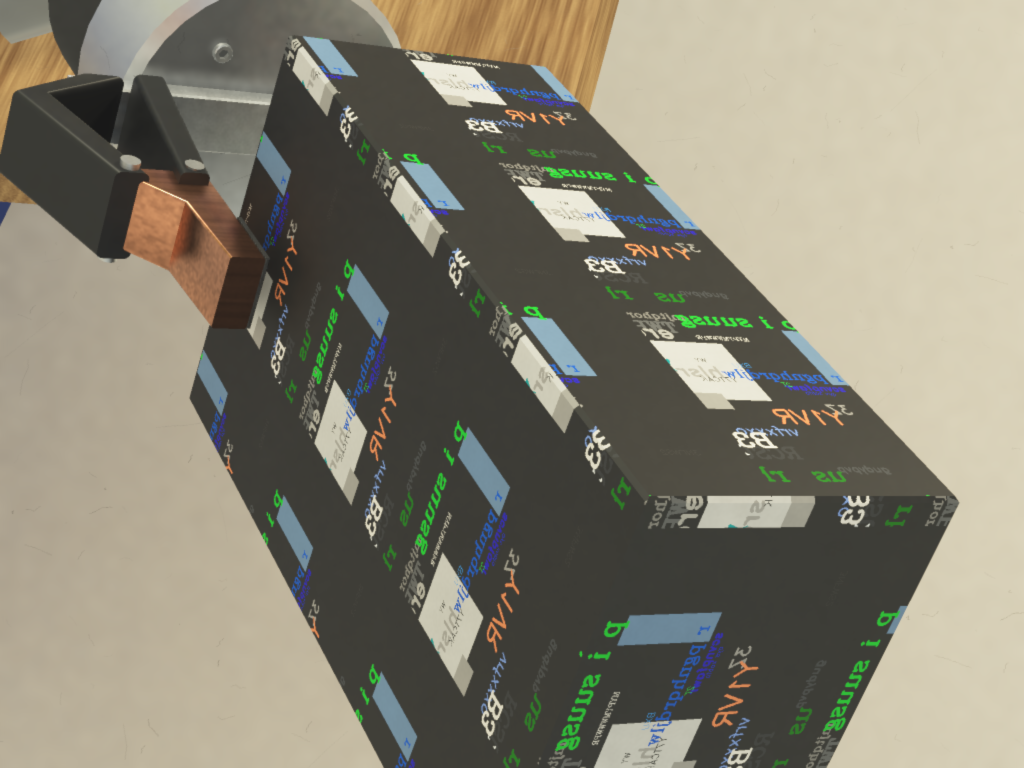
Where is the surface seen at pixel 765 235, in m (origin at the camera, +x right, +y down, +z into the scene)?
(0.210, -0.123, 1.689)

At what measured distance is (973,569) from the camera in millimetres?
1472

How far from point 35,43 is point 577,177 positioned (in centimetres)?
47.7

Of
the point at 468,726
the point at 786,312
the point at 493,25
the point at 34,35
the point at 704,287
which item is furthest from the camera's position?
the point at 786,312

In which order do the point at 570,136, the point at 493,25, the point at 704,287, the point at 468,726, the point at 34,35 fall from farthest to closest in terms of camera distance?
the point at 493,25 > the point at 34,35 > the point at 570,136 > the point at 704,287 > the point at 468,726

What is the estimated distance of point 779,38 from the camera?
1.827m

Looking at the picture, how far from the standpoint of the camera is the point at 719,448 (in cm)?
33.7

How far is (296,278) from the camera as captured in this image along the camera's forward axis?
0.432 meters

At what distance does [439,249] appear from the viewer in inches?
14.84

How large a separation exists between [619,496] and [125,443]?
1363mm

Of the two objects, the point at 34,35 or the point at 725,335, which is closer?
the point at 725,335

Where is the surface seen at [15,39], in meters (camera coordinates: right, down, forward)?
(-0.152, -0.106, 0.625)

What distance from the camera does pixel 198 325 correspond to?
1711 mm

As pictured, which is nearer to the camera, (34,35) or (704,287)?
(704,287)

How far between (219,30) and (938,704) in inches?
40.66

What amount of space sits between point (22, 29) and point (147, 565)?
0.995 meters

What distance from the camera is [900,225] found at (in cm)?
167.6

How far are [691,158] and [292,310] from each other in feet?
4.418

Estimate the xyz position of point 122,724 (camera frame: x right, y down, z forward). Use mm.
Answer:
(-285, 249, 1487)

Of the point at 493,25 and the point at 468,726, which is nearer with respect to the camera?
the point at 468,726

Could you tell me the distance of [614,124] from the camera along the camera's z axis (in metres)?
1.789

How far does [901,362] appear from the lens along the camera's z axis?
159.2cm

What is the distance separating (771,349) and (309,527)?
0.352ft
